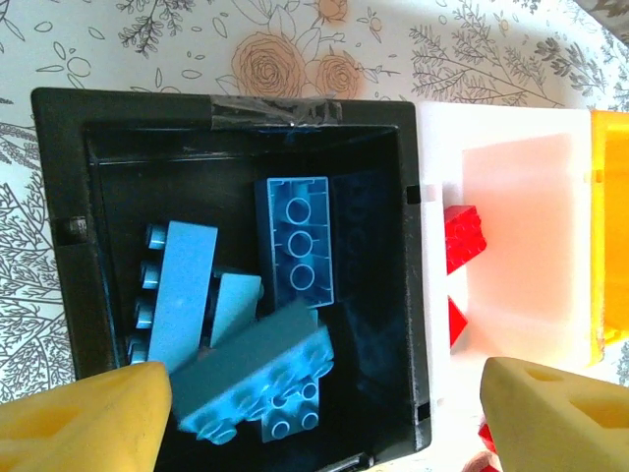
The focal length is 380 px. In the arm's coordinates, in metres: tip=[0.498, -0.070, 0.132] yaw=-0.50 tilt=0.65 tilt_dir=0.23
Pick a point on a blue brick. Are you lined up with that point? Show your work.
Blue brick: pixel (239, 289)
Going straight down, the gripper lands at: (234, 314)
Offset right in the image ~ 0.002 m
Offset up in the image ~ 0.010 m
Image right, in the arm's axes = (cos(yaw), sin(yaw)) = (cos(-0.50), sin(-0.50)) = (0.878, -0.479)
Image up, in the arm's axes = (-sin(yaw), cos(yaw)) = (0.479, 0.878)
Move = offset right * image right + offset up * image up = 0.002 * (0.878, -0.479) + 0.010 * (0.479, 0.878) = (0.007, 0.008) m
New position = tip + move = (0.498, -0.070) + (0.007, 0.008) = (0.505, -0.062) m
Length of the move = sqrt(0.007**2 + 0.008**2) = 0.011 m
Lined up (within 0.02 m)? 0.011 < 0.02, so yes
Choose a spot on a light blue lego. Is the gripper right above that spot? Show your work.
Light blue lego: pixel (293, 206)
Going straight down, the gripper lands at: (234, 314)
Offset right in the image ~ 0.033 m
Offset up in the image ~ 0.046 m
Image right, in the arm's axes = (cos(yaw), sin(yaw)) = (cos(-0.50), sin(-0.50)) = (0.878, -0.479)
Image up, in the arm's axes = (-sin(yaw), cos(yaw)) = (0.479, 0.878)
Move = offset right * image right + offset up * image up = 0.033 * (0.878, -0.479) + 0.046 * (0.479, 0.878) = (0.051, 0.025) m
New position = tip + move = (0.498, -0.070) + (0.051, 0.025) = (0.549, -0.045) m
Length of the move = sqrt(0.051**2 + 0.025**2) = 0.057 m
Lined up (within 0.02 m)? 0.057 >= 0.02, so no
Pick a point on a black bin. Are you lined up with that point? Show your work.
Black bin: pixel (171, 167)
Going straight down, the gripper lands at: (234, 314)
Offset right in the image ~ -0.019 m
Offset up in the image ~ 0.065 m
Image right, in the arm's axes = (cos(yaw), sin(yaw)) = (cos(-0.50), sin(-0.50)) = (0.878, -0.479)
Image up, in the arm's axes = (-sin(yaw), cos(yaw)) = (0.479, 0.878)
Move = offset right * image right + offset up * image up = -0.019 * (0.878, -0.479) + 0.065 * (0.479, 0.878) = (0.014, 0.066) m
New position = tip + move = (0.498, -0.070) + (0.014, 0.066) = (0.512, -0.004) m
Length of the move = sqrt(0.014**2 + 0.066**2) = 0.067 m
Lined up (within 0.02 m)? 0.067 >= 0.02, so no
